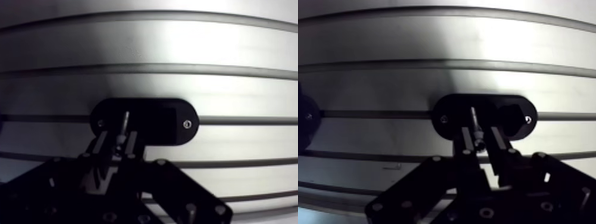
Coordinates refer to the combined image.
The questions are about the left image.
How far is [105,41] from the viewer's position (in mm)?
203

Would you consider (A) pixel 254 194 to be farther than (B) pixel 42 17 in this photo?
Yes

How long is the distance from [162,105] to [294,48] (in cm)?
14.7

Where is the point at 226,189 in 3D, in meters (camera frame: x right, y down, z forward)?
(0.089, 0.089, 0.241)

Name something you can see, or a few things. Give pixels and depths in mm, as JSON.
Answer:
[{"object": "table", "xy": [249, 54], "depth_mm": 197}]

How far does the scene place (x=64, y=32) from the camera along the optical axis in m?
0.202

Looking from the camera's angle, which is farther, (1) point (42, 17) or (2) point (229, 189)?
(2) point (229, 189)

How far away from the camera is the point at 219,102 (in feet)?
0.697

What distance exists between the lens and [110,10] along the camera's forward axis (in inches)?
7.62

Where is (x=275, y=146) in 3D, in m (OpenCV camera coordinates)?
(0.140, 0.037, 0.222)

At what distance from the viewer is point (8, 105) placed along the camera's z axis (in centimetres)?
22.8

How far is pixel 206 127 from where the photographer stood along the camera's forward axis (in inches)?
8.71

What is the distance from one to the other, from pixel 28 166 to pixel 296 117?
322mm

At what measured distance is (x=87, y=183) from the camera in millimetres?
120

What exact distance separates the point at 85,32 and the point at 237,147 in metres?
0.191

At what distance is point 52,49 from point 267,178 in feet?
0.907

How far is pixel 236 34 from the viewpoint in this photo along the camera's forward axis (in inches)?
7.58
